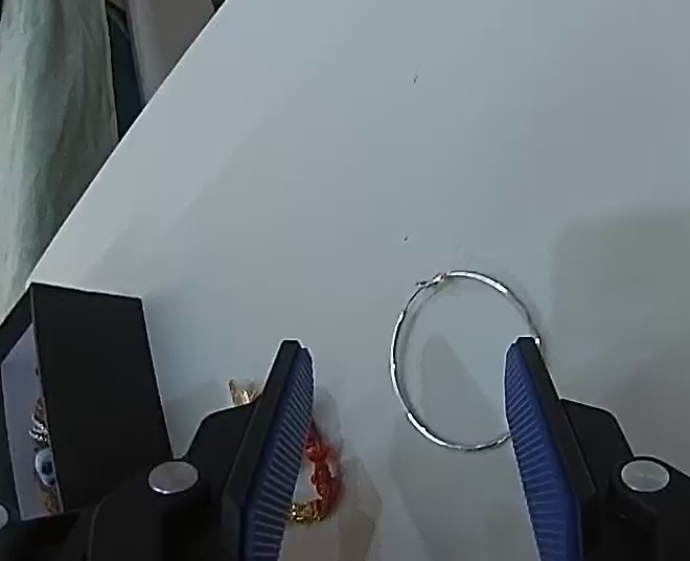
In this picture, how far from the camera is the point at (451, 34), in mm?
193 mm
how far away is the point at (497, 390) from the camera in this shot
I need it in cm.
17.2 cm
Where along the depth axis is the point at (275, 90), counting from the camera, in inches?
10.0 in
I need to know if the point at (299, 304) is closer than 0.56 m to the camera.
yes
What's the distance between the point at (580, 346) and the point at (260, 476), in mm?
101 mm
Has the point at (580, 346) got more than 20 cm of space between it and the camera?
no
